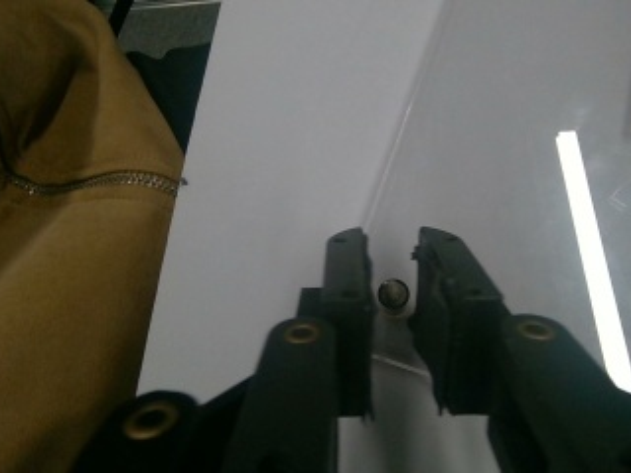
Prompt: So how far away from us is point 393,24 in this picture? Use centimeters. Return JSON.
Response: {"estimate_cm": 16.6}

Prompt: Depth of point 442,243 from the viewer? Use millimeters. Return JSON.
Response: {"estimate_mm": 93}

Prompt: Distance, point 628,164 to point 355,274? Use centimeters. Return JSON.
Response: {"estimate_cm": 10.9}

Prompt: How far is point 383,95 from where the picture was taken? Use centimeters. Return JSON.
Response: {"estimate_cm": 15.6}

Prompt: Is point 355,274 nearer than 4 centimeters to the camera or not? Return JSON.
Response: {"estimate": false}

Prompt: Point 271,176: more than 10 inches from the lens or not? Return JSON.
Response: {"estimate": false}

